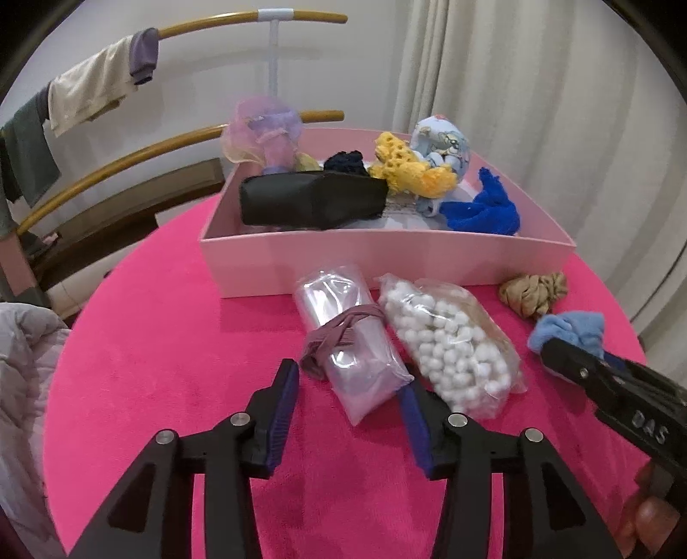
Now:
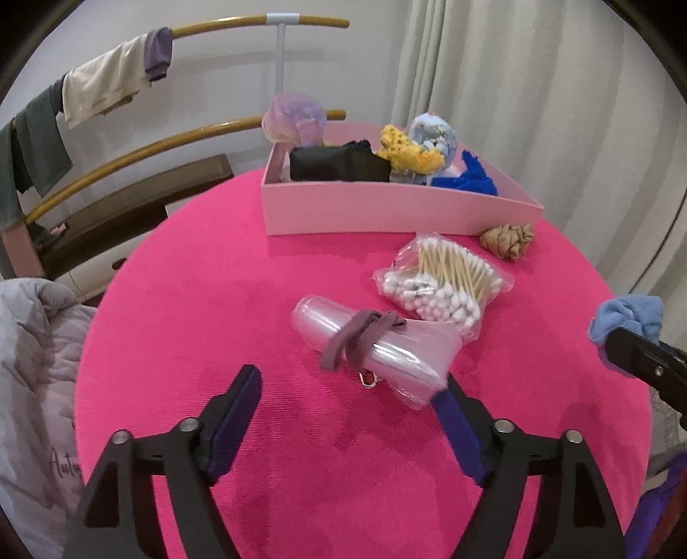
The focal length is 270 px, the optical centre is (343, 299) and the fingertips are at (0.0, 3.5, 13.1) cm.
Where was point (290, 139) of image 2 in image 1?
[256, 157]
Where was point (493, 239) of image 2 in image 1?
[516, 296]
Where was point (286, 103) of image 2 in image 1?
[253, 111]
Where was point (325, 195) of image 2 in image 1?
[289, 249]
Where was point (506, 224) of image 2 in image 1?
[533, 275]
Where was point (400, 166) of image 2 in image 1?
[400, 187]
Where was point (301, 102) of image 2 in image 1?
[272, 108]
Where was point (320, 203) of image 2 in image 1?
[283, 260]
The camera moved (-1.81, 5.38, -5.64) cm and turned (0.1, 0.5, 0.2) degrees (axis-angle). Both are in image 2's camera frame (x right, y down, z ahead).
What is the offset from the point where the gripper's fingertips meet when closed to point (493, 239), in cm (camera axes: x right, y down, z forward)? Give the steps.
Same point in image 1: (516, 296)
Lens distortion: too large to triangulate
Depth ≈ 22.0 cm
Right of the camera ≈ 14.1 cm
Down from the camera ≈ -5.6 cm
Offset = (right, down, depth) - fingertips = (14.1, -5.6, 22.0) - (0.0, 3.5, 13.1) = (14.1, -9.1, 8.9) cm
Is that point where the fingertips would close? no
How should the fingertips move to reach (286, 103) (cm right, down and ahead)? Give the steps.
Same point in image 1: (253, 111)
Lens distortion: too large to triangulate
Depth ≈ 22.4 cm
Right of the camera ≈ -5.9 cm
Down from the camera ≈ -20.6 cm
Offset = (right, down, depth) - fingertips = (-5.9, -20.6, 22.4) - (0.0, 3.5, 13.1) = (-5.9, -24.1, 9.3) cm
Is that point where the fingertips would close? no
